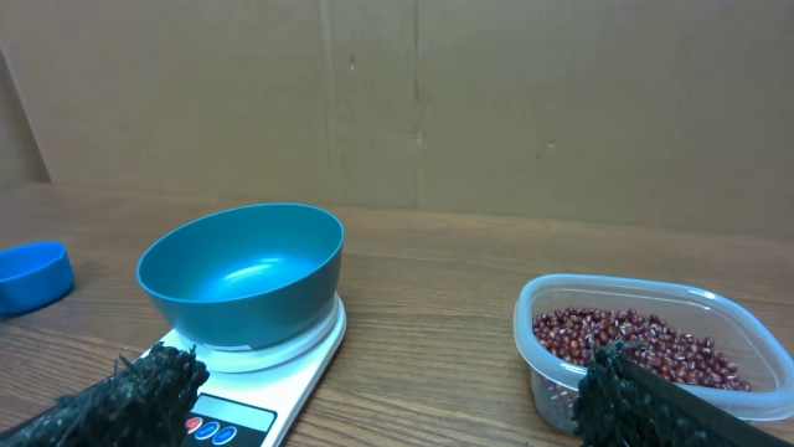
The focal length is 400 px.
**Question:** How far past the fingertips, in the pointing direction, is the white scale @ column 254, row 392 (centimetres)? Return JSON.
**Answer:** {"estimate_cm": 14.6}

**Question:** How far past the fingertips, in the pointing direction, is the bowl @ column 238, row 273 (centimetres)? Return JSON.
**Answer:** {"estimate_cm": 27.5}

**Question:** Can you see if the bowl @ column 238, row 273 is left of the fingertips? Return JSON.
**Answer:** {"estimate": true}

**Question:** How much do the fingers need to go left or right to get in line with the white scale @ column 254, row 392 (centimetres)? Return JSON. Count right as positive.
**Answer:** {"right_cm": -10.4}

